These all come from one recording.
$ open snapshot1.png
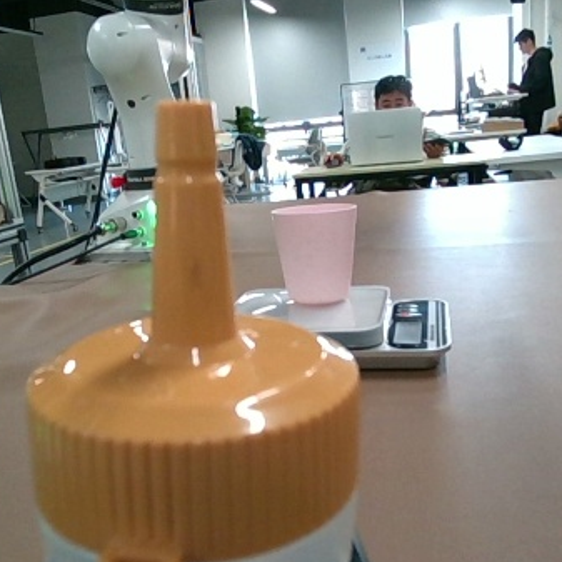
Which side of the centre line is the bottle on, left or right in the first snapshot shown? left
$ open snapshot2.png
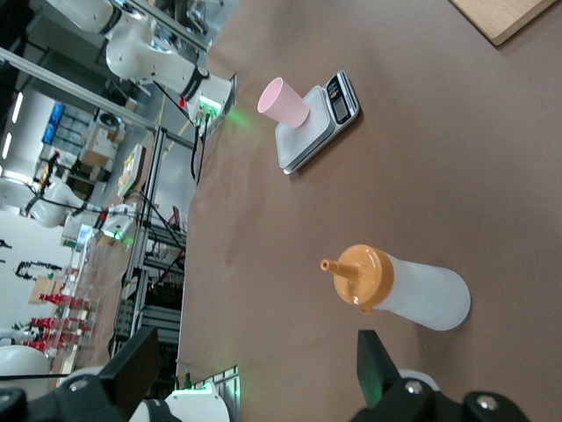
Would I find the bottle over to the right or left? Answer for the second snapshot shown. right
